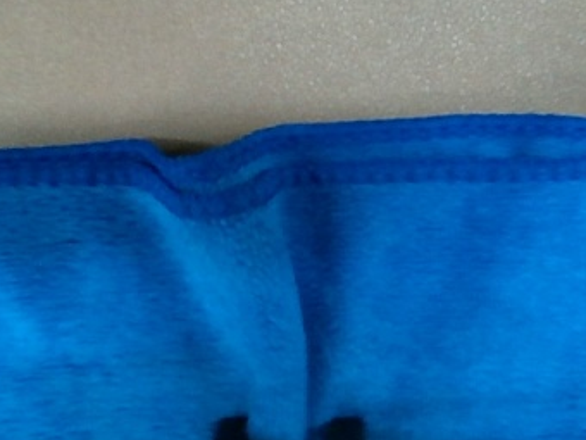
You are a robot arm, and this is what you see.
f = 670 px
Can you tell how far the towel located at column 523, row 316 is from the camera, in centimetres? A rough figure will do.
~15 cm

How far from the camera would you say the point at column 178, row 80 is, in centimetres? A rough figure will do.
~14 cm

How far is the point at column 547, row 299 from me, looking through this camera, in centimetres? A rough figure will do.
~15 cm

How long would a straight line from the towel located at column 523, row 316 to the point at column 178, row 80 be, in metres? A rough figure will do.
~0.09 m

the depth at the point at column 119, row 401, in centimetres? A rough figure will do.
~15 cm

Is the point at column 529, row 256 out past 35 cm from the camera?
no

